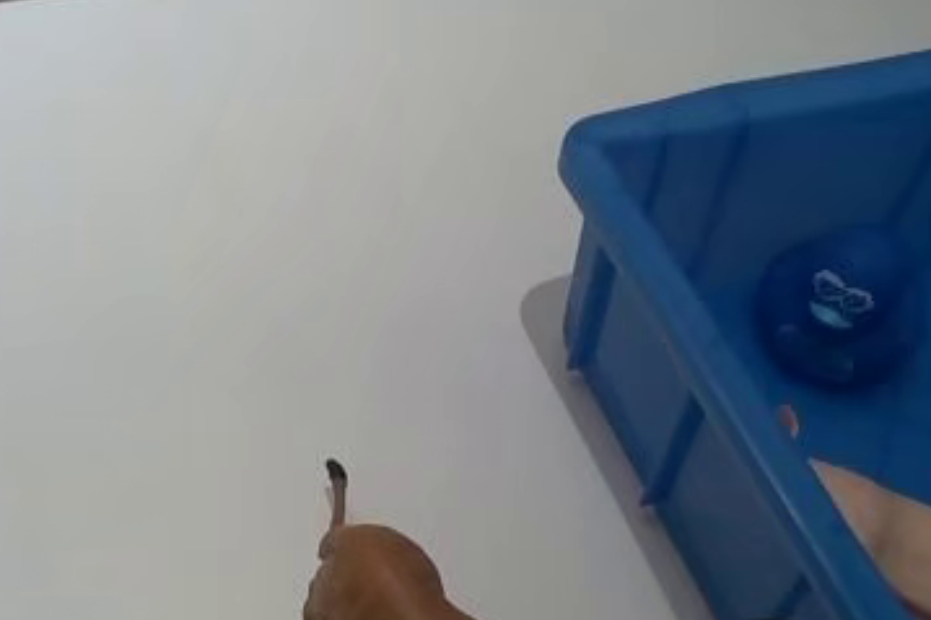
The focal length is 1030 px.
In camera coordinates, the small dark-blue toy has a depth of 11 in.
